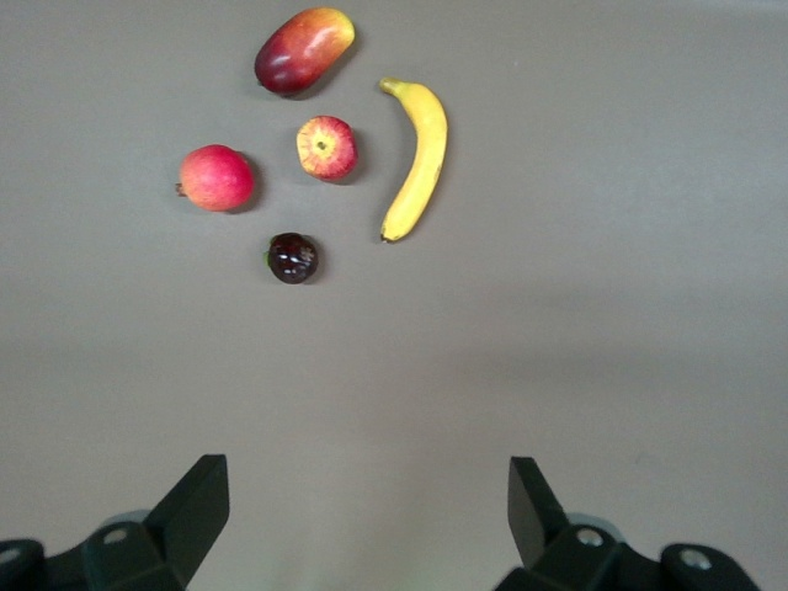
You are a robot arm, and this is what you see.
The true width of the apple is 6.3cm.
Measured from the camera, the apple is 52.0cm away.
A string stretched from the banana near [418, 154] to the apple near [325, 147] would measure 10.6cm.
